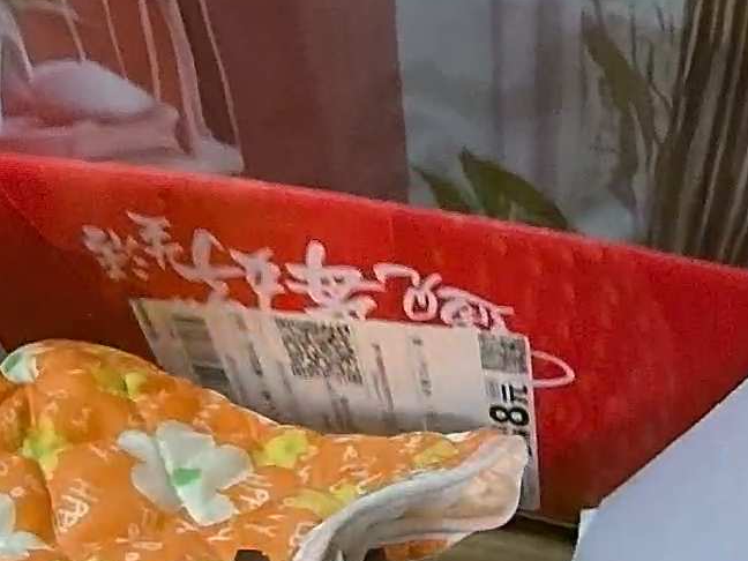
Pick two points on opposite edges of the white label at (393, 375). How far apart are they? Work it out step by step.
Physical span ≈ 11.1 cm
Edge pixels: (189, 302), (535, 427)
Span in pixels = √((535 - 189)² + (427 - 302)²) = 368 px
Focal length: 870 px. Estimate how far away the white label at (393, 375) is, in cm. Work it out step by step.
Distance = focal length × physical span / span in pixels = 870 × 11.1 / 368 = 26.2 cm
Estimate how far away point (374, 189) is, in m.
0.510
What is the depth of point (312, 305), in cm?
24.7
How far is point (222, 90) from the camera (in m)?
0.493
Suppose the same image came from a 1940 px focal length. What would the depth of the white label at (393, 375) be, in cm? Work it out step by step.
Distance = focal length × physical span / span in pixels = 1940 × 11.1 / 368 = 58.5 cm
